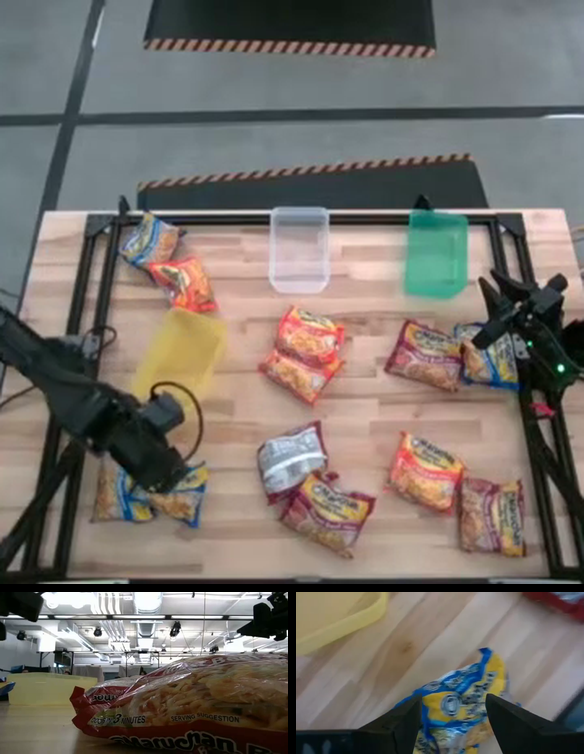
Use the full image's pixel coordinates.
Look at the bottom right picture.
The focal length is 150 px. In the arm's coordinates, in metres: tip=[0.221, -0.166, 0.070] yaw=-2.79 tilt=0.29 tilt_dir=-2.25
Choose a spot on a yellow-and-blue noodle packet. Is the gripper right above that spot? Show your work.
Yellow-and-blue noodle packet: at (465, 700)
Going straight down, the gripper lands at: (447, 691)
Error right in the image ≈ 0.016 m
Error up in the image ≈ -0.009 m
Image right, in the arm's axes = (cos(yaw), sin(yaw)) = (cos(-2.79), sin(-2.79)) = (-0.939, -0.344)
Image up, in the arm's axes = (-sin(yaw), cos(yaw)) = (0.344, -0.939)
Move = error right * image right + error up * image up = 0.016 * (-0.939, -0.344) + (-0.009) * (0.344, -0.939) = (-0.018, 0.003) m
New position = tip + move = (0.221, -0.166) + (-0.018, 0.003) = (0.203, -0.163) m
Length of the move = sqrt((-0.018)^2 + 0.003^2) = 0.018 m
Lined up (within 0.02 m)? 0.018 < 0.02, so yes
